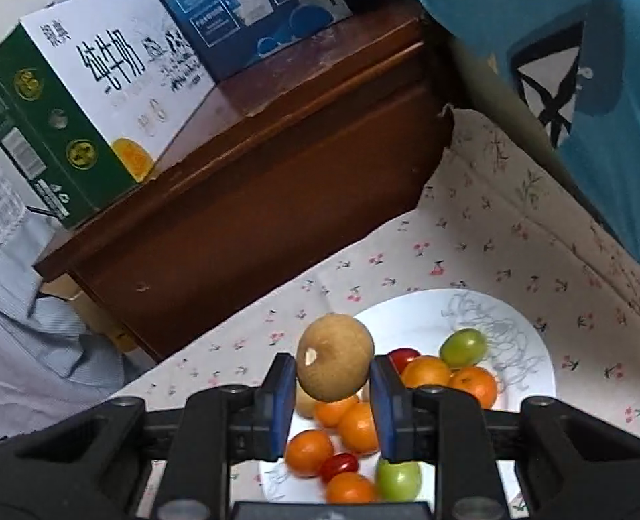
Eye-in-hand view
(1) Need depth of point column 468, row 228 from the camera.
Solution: 41.3 cm
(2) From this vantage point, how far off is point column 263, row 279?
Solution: 53.8 cm
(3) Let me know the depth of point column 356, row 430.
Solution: 29.4 cm
